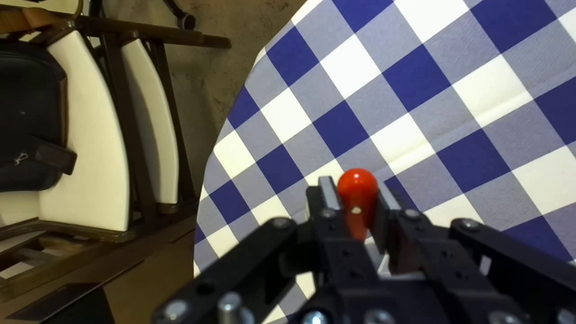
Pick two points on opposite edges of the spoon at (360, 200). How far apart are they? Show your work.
Real size ≈ 3.0 cm
Edges: (351, 168), (369, 227)
Size in the image = √((369 - 351)² + (227 - 168)²) = 62 px
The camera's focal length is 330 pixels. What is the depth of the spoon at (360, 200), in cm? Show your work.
Distance = focal length × real size / size in the image = 330 × 3.0 / 62 = 16.0 cm
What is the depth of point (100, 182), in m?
0.79
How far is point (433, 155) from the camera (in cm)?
29.8
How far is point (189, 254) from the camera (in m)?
1.19
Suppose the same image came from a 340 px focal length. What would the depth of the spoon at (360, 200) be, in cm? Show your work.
Distance = focal length × real size / size in the image = 340 × 3.0 / 62 = 16.5 cm
